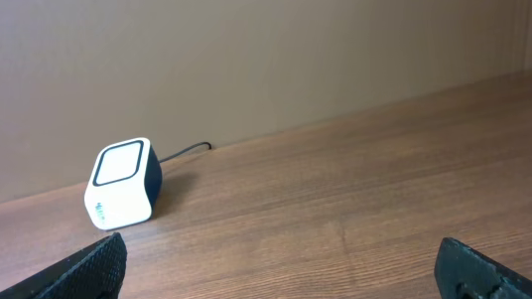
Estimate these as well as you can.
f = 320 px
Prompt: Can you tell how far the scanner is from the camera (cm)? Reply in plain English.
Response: Somewhere near 45.2 centimetres.

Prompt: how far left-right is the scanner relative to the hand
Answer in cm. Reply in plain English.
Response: 22.1 centimetres to the left or so.

